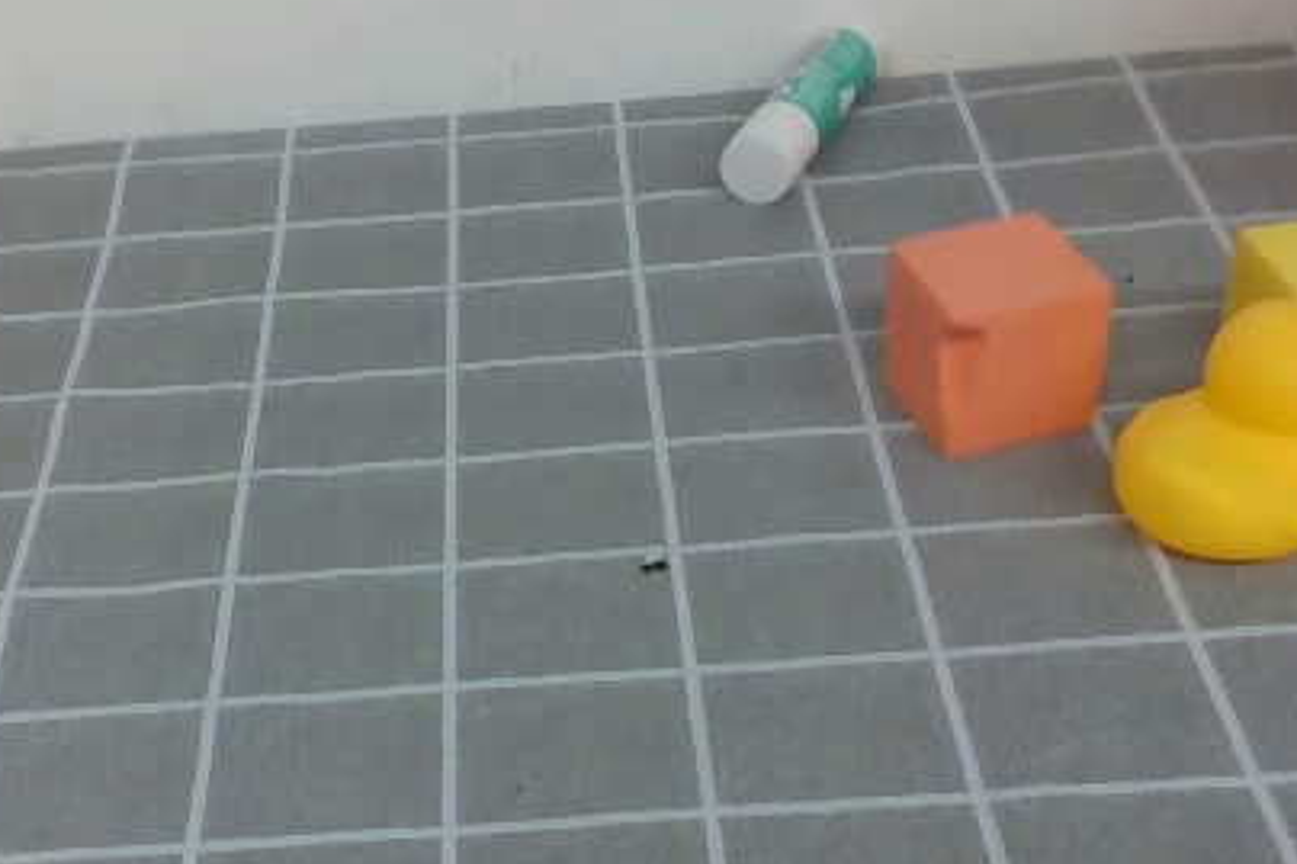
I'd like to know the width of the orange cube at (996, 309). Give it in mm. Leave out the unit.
54
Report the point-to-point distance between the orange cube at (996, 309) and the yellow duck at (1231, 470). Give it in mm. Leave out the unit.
63
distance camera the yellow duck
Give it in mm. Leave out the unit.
412
